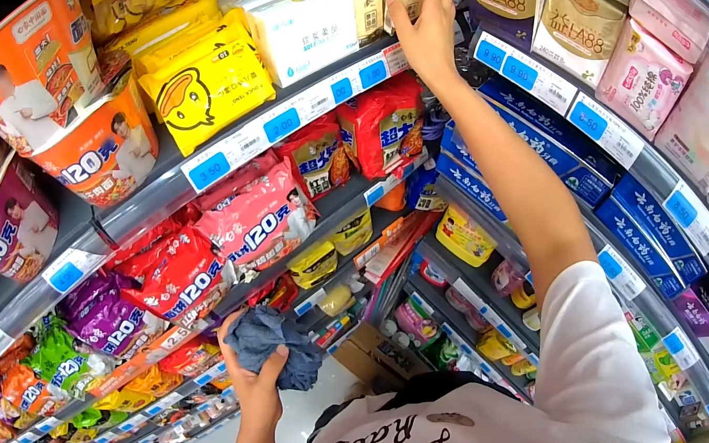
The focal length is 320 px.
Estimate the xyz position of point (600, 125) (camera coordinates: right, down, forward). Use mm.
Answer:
(272, -96, 264)

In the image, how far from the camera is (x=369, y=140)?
523mm

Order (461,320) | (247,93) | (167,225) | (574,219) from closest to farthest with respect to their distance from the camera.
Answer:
(574,219), (247,93), (167,225), (461,320)

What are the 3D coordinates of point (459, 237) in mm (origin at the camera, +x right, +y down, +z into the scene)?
(241, 38, 711)

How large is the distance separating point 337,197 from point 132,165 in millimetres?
406

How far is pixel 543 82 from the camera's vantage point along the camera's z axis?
0.294 meters

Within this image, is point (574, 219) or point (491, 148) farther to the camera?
point (491, 148)

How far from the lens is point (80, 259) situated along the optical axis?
24.9cm

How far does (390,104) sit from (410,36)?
172 millimetres

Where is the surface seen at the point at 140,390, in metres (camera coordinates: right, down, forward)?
(-0.500, 0.425, 0.568)

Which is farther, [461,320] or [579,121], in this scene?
[461,320]

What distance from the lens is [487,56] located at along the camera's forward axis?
332 mm

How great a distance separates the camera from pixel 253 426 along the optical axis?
30.8cm

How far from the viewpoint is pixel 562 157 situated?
35.7 centimetres

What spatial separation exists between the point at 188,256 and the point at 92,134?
0.827 ft

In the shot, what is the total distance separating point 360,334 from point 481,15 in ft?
3.150

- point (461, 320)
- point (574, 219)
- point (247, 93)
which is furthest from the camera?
point (461, 320)

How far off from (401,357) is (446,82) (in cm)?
89.2

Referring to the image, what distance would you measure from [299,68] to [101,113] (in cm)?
21.6

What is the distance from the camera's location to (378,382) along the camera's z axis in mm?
961

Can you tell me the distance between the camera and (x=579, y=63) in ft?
0.839

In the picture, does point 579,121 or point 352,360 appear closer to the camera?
point 579,121

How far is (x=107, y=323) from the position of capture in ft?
1.194
